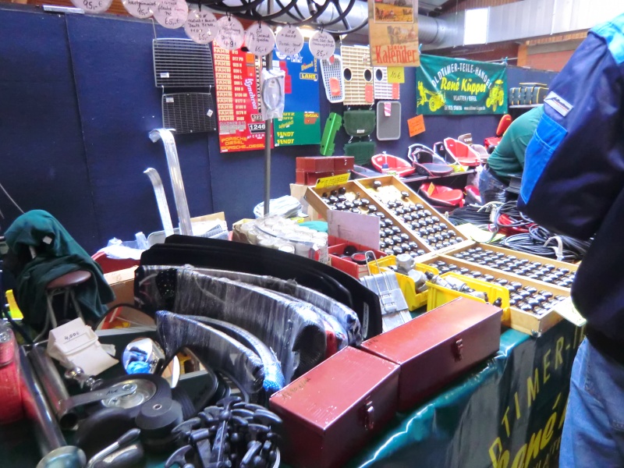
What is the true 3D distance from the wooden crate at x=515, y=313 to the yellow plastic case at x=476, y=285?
0.15 meters

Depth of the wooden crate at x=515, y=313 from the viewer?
1.68 meters

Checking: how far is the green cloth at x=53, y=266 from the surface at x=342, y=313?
0.95 meters

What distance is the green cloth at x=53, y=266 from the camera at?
1.70 meters

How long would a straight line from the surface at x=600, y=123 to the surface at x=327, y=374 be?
0.82 meters

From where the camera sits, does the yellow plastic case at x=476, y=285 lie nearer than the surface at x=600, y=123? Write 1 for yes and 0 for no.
0

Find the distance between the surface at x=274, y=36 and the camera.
1.79 meters

